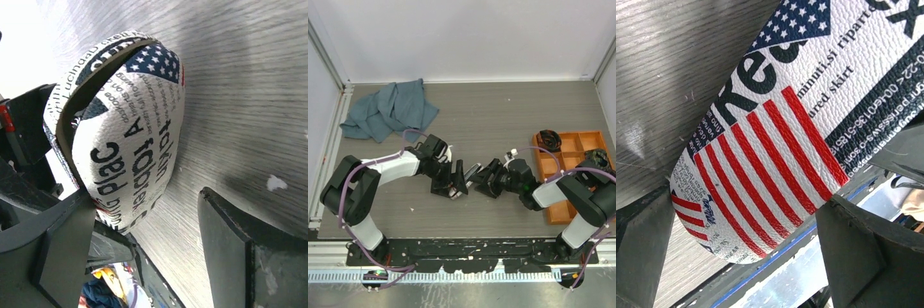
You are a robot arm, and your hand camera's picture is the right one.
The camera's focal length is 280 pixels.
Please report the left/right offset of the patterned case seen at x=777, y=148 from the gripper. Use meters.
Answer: Approximately 0.012 meters right.
